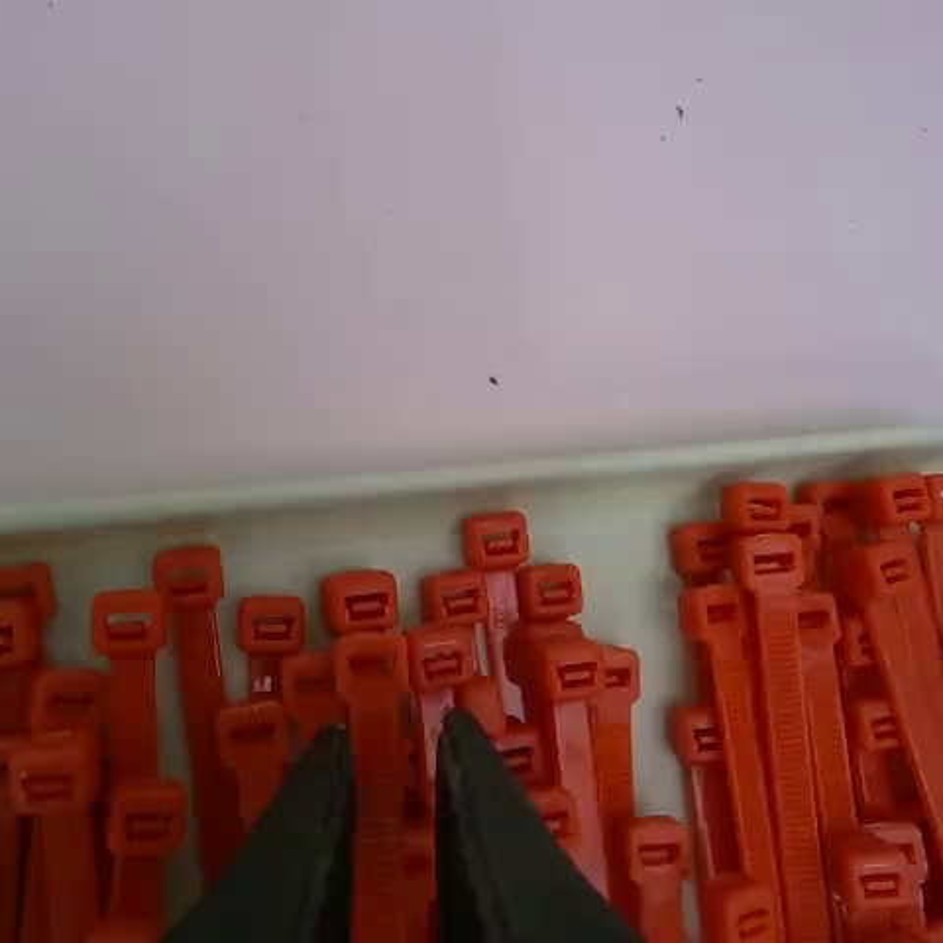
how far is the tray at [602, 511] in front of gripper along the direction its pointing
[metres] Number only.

0.039

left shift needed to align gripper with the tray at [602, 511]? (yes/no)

No.

